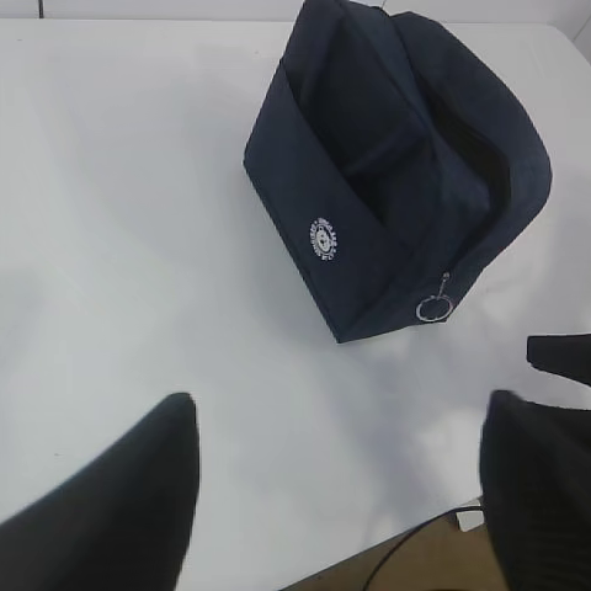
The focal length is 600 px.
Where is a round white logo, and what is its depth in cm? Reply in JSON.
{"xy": [323, 234], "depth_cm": 48.0}
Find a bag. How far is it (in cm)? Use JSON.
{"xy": [397, 165], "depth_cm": 40.4}
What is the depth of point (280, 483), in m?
0.431
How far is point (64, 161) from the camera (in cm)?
51.6
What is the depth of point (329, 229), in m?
0.470
